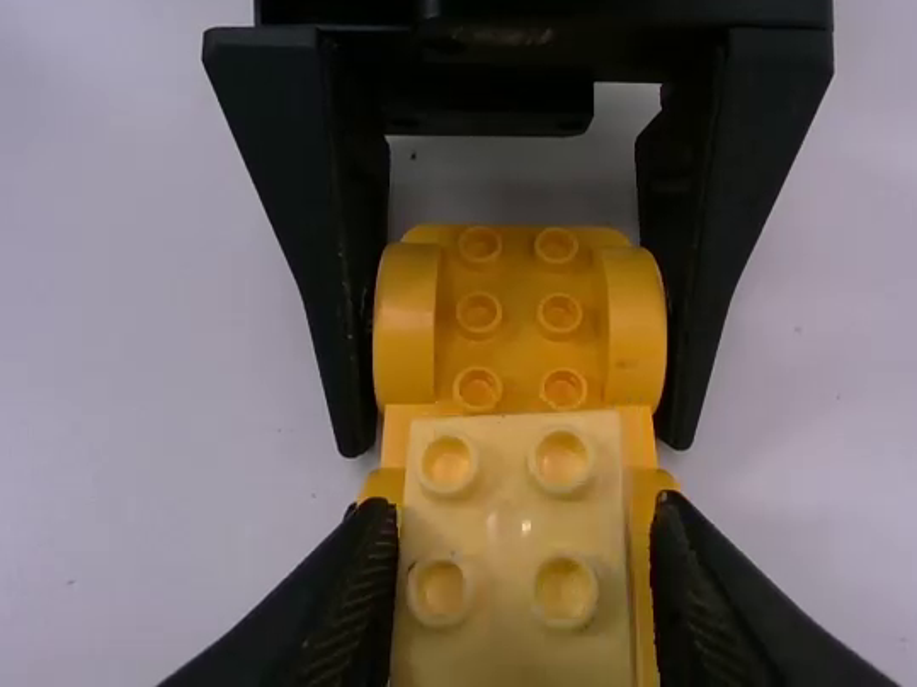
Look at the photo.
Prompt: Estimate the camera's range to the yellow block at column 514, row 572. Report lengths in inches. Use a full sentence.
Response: From where the picture was taken, the yellow block at column 514, row 572 is about 3.4in away.

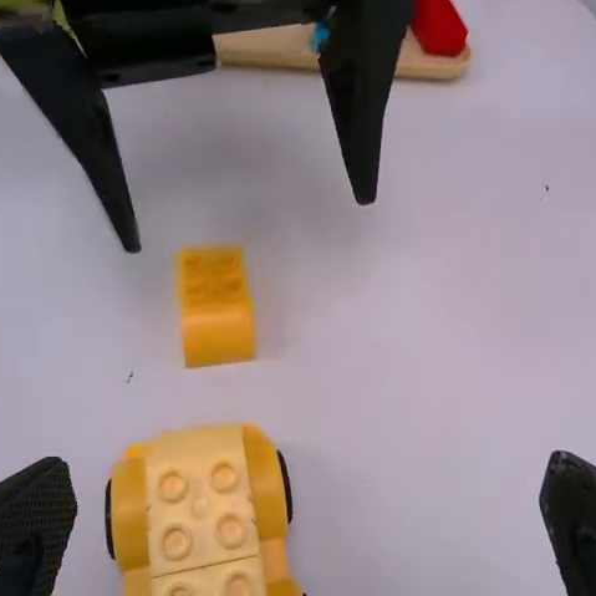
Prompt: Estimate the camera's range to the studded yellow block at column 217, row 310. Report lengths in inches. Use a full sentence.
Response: From where the picture was taken, the studded yellow block at column 217, row 310 is about 8.3in away.

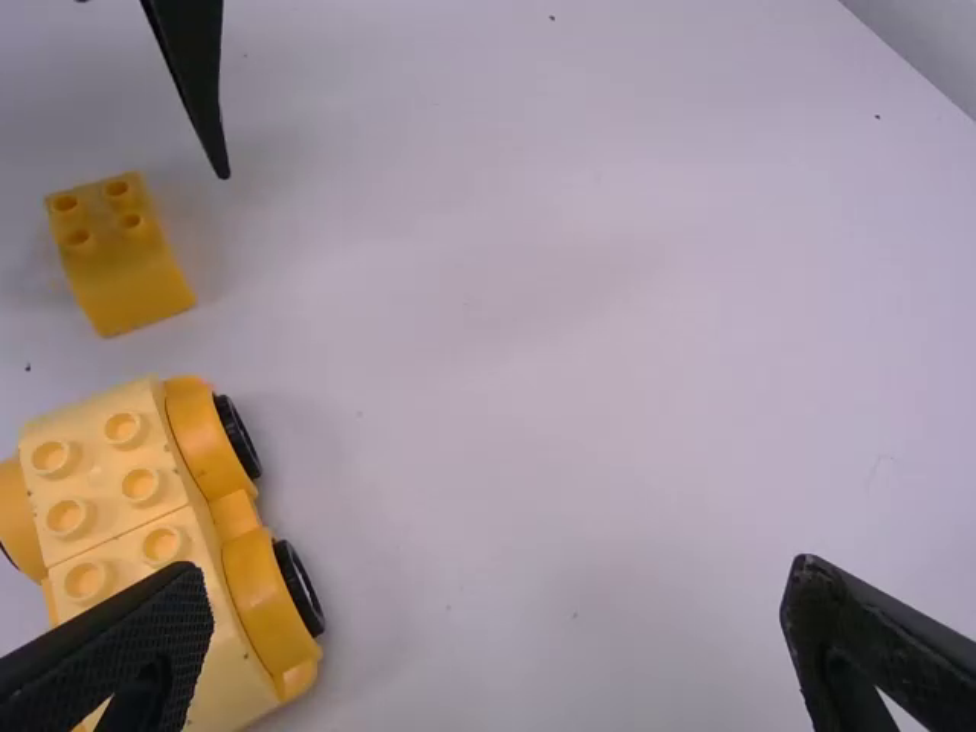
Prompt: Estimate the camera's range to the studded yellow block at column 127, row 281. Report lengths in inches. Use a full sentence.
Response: From where the picture was taken, the studded yellow block at column 127, row 281 is about 7.6in away.

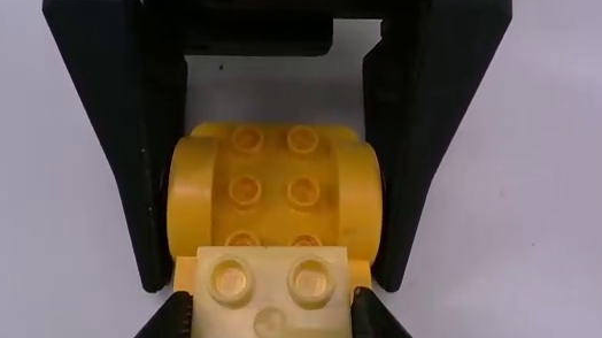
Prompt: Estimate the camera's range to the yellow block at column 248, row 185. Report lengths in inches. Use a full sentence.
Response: From where the picture was taken, the yellow block at column 248, row 185 is about 4.8in away.

